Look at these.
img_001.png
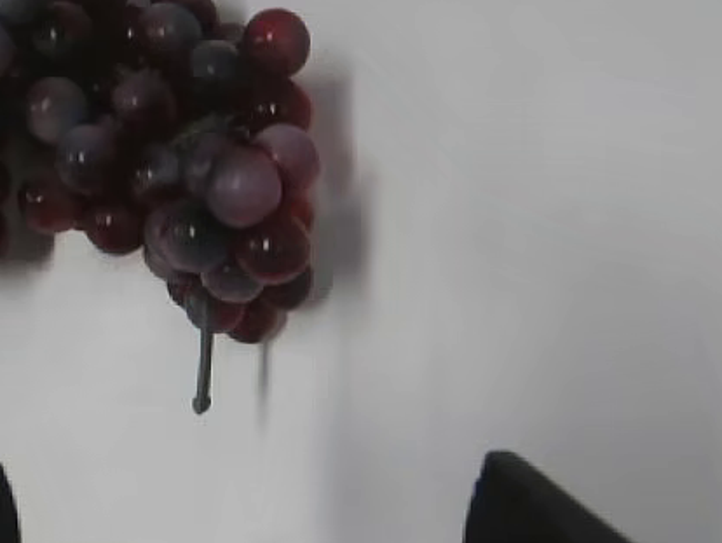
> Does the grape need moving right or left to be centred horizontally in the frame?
Right.
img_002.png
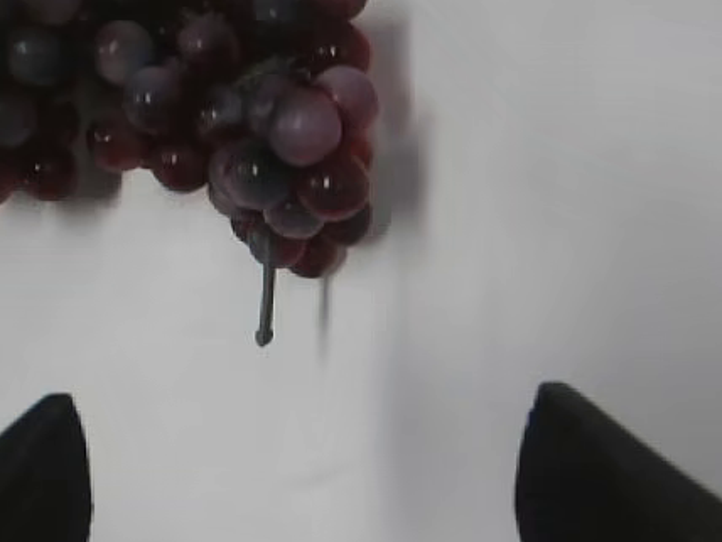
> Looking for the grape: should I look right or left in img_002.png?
Left.
